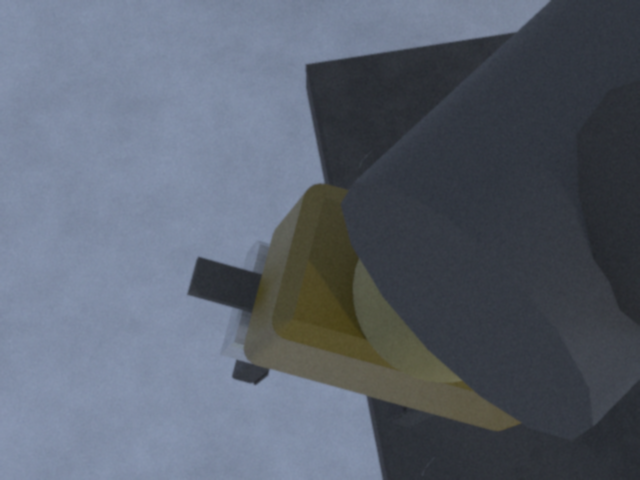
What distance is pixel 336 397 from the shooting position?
1960 millimetres

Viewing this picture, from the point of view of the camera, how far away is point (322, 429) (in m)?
1.947

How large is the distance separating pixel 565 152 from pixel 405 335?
0.401 feet

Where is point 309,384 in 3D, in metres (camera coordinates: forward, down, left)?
(1.965, 0.128, 0.009)

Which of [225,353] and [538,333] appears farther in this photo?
[225,353]

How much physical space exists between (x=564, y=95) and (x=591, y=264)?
0.031 meters

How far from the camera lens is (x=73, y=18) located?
2124mm

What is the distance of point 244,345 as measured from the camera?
579 mm

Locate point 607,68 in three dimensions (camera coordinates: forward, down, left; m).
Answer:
(0.386, -0.030, -0.050)

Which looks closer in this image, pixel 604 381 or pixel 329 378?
pixel 604 381

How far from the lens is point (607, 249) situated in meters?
0.372

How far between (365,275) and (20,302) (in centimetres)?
151.5

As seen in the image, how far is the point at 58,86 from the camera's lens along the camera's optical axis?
2092 millimetres

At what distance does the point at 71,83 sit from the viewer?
2.094 meters

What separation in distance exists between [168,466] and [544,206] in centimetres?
158.0

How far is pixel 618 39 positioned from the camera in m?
0.389

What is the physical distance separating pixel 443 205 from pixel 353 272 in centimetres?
15.6

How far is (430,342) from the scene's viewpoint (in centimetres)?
42.4

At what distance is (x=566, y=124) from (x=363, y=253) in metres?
0.055

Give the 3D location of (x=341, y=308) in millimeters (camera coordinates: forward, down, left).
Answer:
(528, 16, -5)

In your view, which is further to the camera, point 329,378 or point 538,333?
point 329,378
